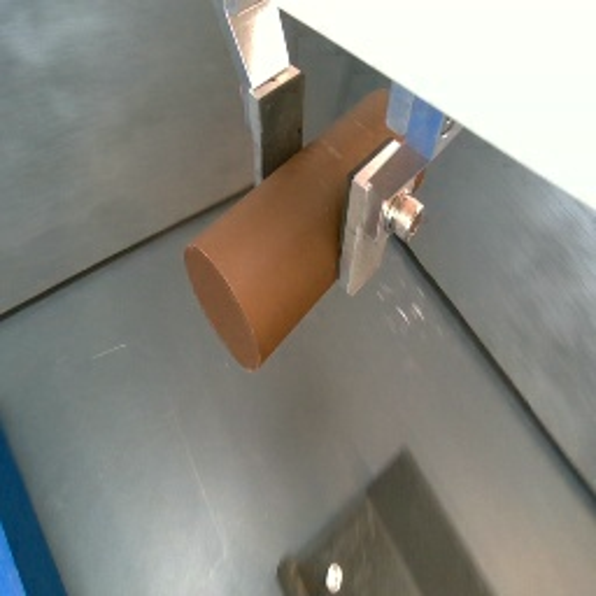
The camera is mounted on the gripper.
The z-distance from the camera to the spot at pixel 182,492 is 267 mm.
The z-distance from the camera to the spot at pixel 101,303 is 328 mm.
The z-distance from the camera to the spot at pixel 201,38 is 344 mm.
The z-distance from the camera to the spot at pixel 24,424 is 280 mm.
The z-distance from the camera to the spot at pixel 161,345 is 315 mm.
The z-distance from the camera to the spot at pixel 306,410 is 298 mm.
